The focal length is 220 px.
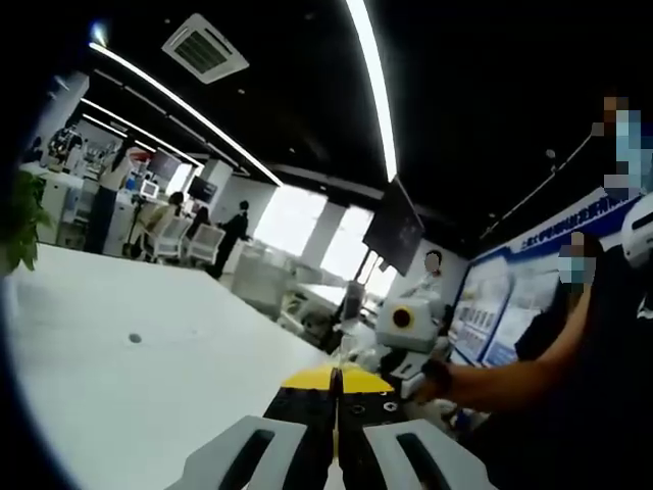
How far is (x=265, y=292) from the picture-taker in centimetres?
162.1

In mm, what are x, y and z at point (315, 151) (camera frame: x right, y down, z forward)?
(-409, -2152, 3608)

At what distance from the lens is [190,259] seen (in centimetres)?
267.5

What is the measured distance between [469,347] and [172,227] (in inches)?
158.21

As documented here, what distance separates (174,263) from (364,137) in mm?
3222

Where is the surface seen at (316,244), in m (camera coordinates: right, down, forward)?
(-0.511, -0.554, 5.252)

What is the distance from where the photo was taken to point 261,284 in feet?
5.302

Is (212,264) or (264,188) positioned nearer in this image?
(212,264)

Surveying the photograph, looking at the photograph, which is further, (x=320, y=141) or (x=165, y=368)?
(x=320, y=141)

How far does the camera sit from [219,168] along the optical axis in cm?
516.0

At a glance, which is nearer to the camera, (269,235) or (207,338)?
(207,338)

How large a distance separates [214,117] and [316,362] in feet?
15.220

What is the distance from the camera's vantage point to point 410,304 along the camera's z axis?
241 millimetres

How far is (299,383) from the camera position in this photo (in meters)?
0.088

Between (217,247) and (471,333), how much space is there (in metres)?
3.944

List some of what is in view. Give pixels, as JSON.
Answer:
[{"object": "plant", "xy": [20, 219]}]

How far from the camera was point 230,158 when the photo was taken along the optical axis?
4912 millimetres

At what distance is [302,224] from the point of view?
17.708 ft
